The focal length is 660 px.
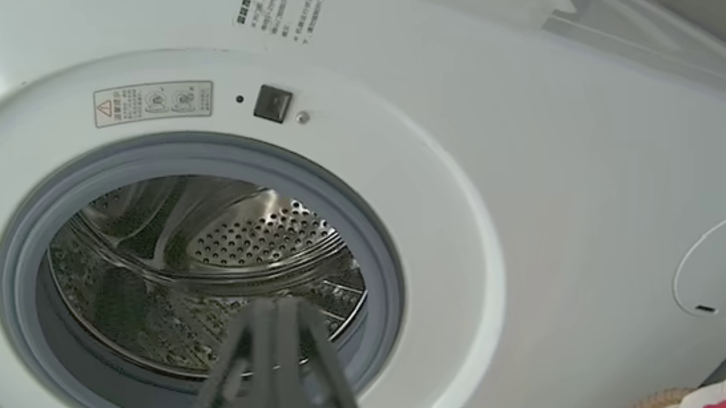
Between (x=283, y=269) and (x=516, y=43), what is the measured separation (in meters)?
0.60

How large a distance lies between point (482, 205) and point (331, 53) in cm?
15.8

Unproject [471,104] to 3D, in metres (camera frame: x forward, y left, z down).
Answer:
(0.448, -0.067, -0.063)

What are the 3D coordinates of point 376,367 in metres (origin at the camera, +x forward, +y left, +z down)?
(0.589, -0.012, 0.148)

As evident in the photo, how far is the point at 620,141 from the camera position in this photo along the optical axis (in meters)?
0.48

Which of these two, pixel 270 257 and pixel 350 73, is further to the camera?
pixel 270 257

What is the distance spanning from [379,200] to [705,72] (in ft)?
0.76

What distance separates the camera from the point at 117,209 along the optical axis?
35.32 inches

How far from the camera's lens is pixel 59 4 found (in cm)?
37.5

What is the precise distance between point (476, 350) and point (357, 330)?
0.343 feet

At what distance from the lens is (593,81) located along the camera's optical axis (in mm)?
454

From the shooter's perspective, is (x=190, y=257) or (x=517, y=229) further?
(x=190, y=257)

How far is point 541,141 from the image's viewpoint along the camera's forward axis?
47.0 centimetres

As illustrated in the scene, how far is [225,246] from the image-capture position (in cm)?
95.4

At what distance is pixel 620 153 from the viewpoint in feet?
1.59

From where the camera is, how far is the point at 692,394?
0.47 m

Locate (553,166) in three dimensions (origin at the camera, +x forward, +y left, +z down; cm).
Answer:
(48.2, -12.9, -2.4)

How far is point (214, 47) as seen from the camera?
0.40 metres

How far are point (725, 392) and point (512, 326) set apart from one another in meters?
0.16

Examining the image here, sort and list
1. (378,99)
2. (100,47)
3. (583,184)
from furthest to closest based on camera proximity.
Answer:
(583,184) → (378,99) → (100,47)

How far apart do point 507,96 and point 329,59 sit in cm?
11.9

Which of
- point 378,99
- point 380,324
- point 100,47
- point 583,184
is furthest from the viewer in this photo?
point 380,324
